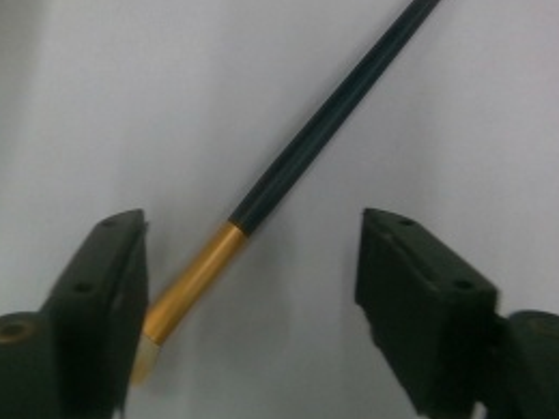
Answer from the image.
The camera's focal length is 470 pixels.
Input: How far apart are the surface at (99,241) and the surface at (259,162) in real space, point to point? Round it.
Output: 2 in
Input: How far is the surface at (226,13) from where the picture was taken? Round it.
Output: 5 in
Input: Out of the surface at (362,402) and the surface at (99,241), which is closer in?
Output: The surface at (99,241)
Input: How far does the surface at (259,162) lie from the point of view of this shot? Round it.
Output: 5 in
